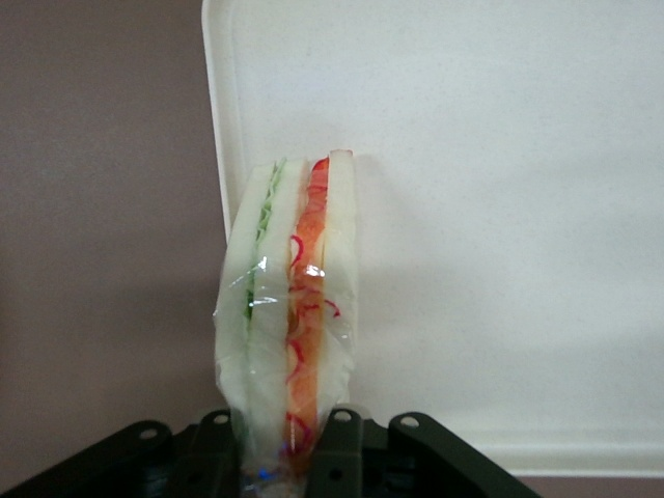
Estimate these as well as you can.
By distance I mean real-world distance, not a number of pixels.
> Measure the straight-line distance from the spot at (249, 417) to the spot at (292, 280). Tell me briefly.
Approximately 46 mm.
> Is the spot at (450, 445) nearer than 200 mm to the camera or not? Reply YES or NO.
YES
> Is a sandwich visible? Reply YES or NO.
YES
